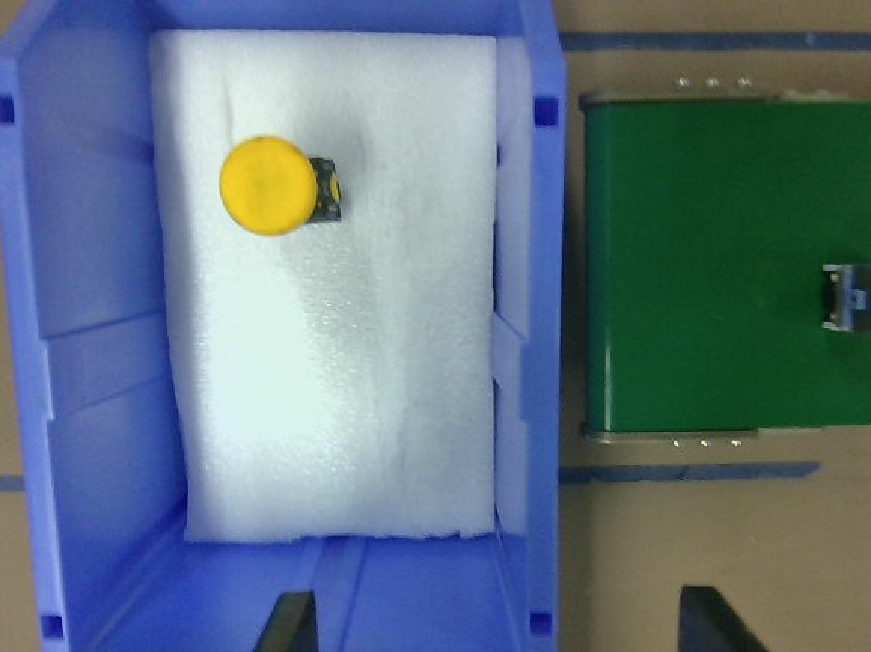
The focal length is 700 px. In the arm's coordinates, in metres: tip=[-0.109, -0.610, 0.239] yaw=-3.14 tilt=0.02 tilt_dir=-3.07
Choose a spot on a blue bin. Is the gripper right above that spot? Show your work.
Blue bin: at (145, 613)
Going straight down, the gripper lands at: (456, 428)
Offset right in the picture ≈ -0.142 m
Offset up in the picture ≈ -0.068 m
Picture right, in the arm's axes = (cos(yaw), sin(yaw)) = (cos(-3.14), sin(-3.14)) = (-1.000, -0.002)
Picture up, in the arm's axes = (-sin(yaw), cos(yaw)) = (0.002, -1.000)
Move = offset right × picture right + offset up × picture up = -0.142 × (-1.000, -0.002) + (-0.068) × (0.002, -1.000) = (0.142, 0.068) m
Target = tip + move = (-0.109, -0.610) + (0.142, 0.068) = (0.033, -0.542) m
Distance to move = √(0.142² + 0.068²) = 0.157 m
Lined up (within 0.02 m)? 0.157 ≥ 0.02, so no
